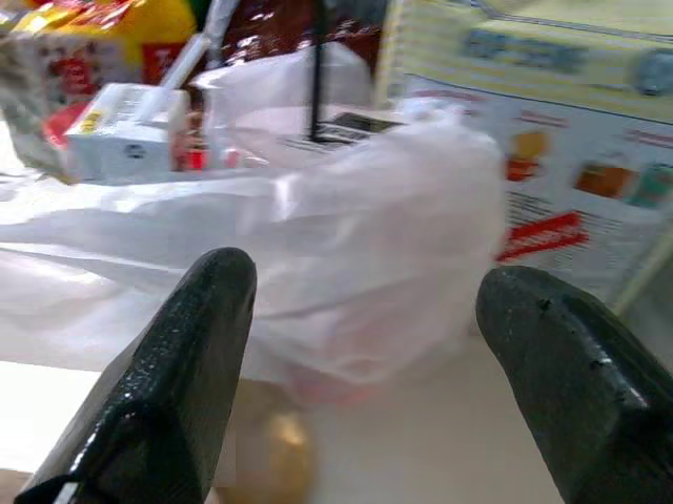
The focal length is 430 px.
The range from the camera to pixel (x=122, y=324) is 14.0 cm.
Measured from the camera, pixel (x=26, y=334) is 13.3 cm away.
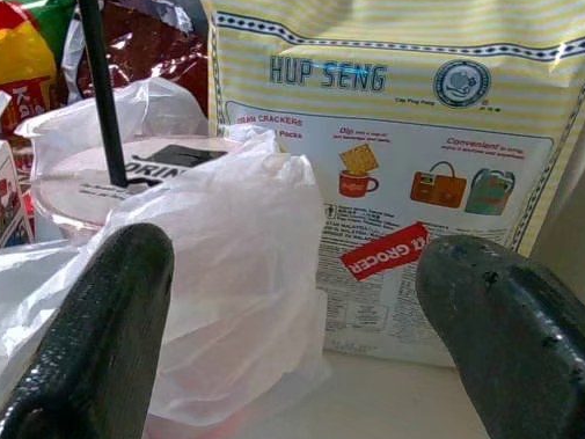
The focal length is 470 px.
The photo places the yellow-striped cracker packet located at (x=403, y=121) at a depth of 18.2 cm.
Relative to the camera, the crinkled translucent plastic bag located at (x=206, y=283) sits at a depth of 12.9 cm.
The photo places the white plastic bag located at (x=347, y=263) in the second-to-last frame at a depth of 11.5 cm.
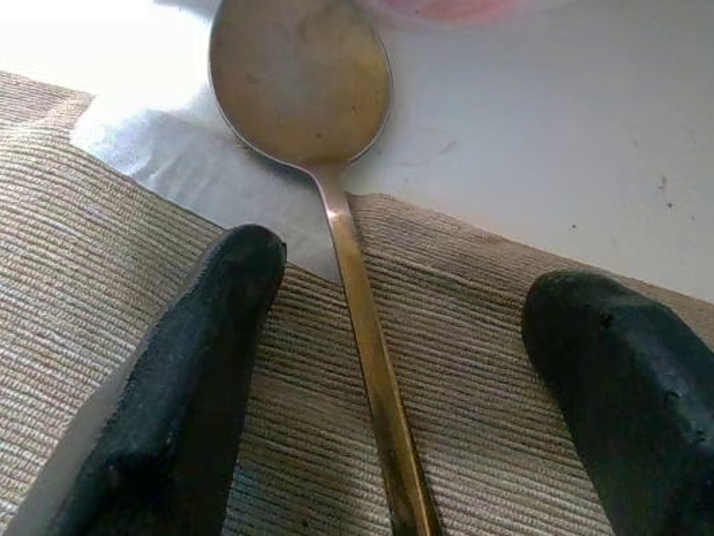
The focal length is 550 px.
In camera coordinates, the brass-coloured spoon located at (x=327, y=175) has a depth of 11.5 cm.
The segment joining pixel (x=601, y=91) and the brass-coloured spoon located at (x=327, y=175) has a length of 7.4 cm.
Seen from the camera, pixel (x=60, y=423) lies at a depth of 9.2 cm.
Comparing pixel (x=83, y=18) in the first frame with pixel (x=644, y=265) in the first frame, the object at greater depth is pixel (x=83, y=18) in the first frame.
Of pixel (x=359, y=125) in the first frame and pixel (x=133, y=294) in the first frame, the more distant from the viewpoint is pixel (x=359, y=125) in the first frame.
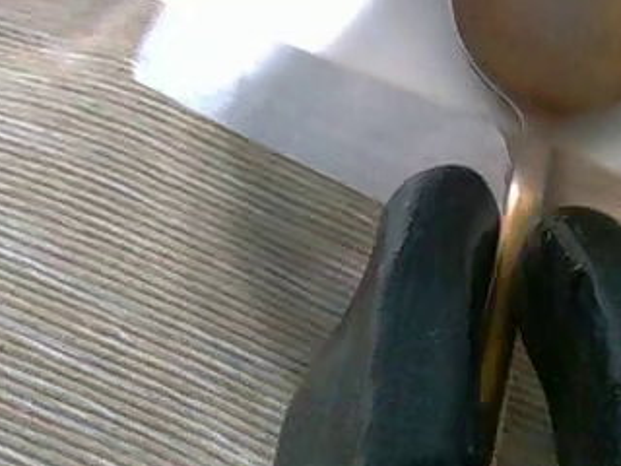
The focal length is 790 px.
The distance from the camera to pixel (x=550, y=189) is 11.7 cm.
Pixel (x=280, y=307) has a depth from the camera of 11.5 cm.
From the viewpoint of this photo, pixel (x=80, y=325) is 11.8 cm away.
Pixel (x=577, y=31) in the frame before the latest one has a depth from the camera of 14.0 cm.
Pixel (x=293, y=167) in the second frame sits 16.7 cm from the camera.
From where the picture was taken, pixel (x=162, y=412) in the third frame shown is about 5.8 cm away.
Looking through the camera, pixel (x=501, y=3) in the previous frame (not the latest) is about 13.7 cm away.
